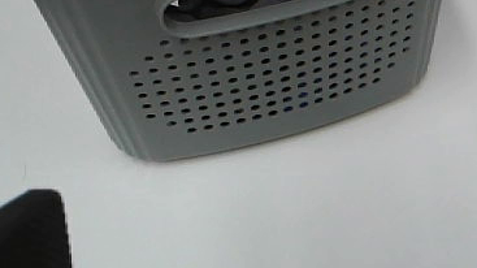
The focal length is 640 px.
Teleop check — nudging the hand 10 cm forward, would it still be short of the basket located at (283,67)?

Yes.

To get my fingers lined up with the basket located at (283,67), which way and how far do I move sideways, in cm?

1.7 left

